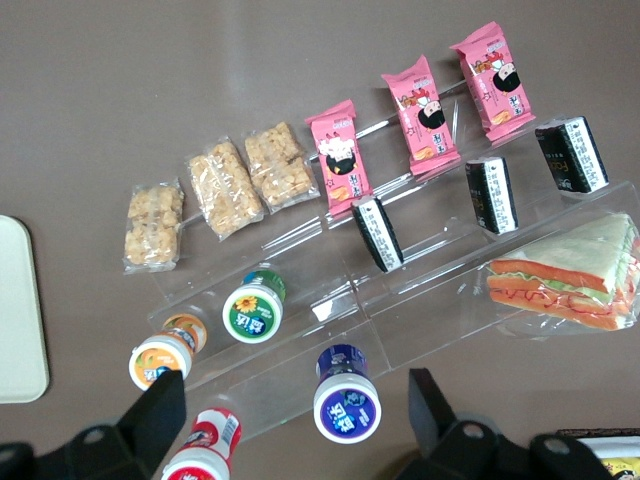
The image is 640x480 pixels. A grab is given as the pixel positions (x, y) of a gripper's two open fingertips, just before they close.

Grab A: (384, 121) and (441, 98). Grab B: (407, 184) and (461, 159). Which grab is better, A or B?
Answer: A

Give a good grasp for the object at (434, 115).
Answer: [[385, 131], [447, 113]]

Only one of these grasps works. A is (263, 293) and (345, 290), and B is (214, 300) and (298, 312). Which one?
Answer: B

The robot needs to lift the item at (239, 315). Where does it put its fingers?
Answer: [[223, 288], [290, 322]]

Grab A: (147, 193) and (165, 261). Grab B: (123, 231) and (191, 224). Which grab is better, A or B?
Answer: B

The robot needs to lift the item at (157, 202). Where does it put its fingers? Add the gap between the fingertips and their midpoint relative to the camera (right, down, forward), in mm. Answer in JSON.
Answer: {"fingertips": [[124, 226], [188, 236]], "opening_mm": 83, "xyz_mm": [-214, -12, 491]}

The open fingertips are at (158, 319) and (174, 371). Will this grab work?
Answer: Yes

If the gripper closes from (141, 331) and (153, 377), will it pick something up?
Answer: Yes

